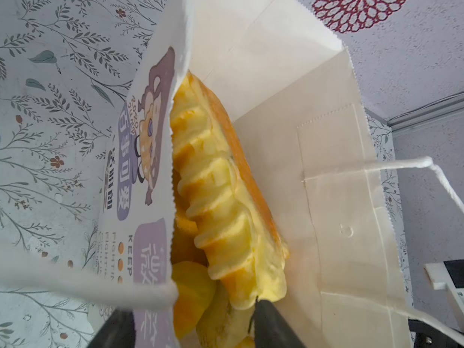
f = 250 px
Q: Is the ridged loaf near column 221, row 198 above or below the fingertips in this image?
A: above
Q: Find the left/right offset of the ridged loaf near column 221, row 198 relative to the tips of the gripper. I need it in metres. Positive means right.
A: 0.014
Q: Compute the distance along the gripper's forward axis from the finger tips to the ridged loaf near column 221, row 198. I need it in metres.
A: 0.060
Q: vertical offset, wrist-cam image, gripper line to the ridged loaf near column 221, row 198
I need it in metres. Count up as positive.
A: 0.011
